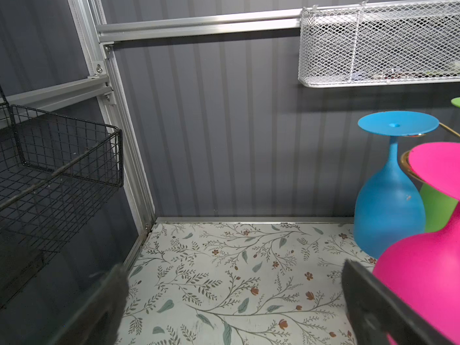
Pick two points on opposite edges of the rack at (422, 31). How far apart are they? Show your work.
Real size ≈ 14.0 cm
Edge pixels: (421, 0), (425, 81)
Apparent size = √((425 - 421)² + (81 - 0)²) = 81 px
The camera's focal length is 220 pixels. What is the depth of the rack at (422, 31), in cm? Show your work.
Depth = focal length × real size / apparent size = 220 × 14.0 / 81 = 38.0 cm
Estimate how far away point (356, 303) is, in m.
0.09
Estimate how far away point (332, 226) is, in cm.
57.0
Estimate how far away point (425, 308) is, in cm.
16.2
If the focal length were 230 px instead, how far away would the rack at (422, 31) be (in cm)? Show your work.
Depth = focal length × real size / apparent size = 230 × 14.0 / 81 = 39.8 cm
